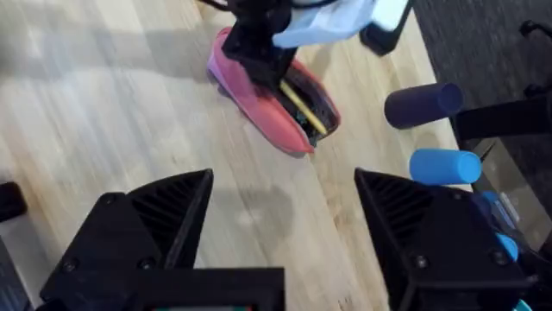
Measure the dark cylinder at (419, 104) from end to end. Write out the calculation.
Real size: about 13.2 cm
Opposite edges: (385, 113), (462, 94)
Size in the image = sqrt((462 - 385)^2 + (113 - 94)^2) = 79 px
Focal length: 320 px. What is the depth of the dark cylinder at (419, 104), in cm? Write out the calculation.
Depth = focal length * real size / size in the image = 320 * 13.2 / 79 = 53.5 cm
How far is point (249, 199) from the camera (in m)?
0.52
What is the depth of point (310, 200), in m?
0.55
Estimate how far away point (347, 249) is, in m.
0.57
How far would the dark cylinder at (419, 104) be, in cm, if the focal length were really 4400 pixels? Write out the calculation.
Depth = focal length * real size / size in the image = 4400 * 13.2 / 79 = 735.2 cm
